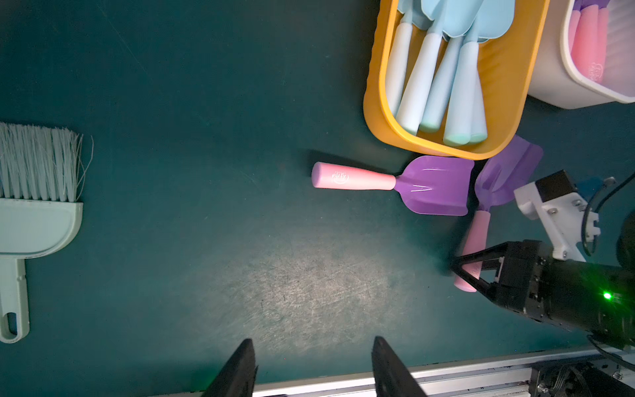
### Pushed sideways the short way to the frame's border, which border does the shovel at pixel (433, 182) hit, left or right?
right

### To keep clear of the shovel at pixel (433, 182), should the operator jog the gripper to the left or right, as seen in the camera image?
left

